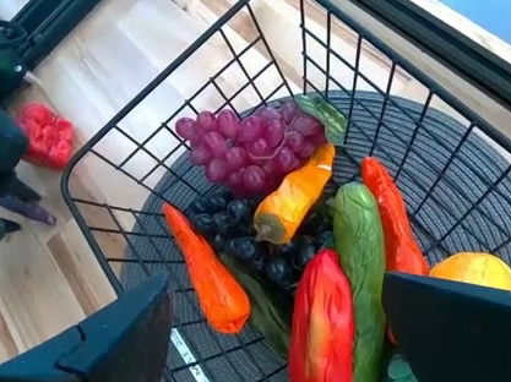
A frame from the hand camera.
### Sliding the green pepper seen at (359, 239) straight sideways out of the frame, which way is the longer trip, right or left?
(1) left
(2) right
(1)

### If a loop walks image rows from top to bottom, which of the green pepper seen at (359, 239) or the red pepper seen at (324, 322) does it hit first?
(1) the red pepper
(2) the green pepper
(2)

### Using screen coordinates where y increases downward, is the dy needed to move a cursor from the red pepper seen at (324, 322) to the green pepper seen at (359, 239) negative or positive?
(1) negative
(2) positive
(1)

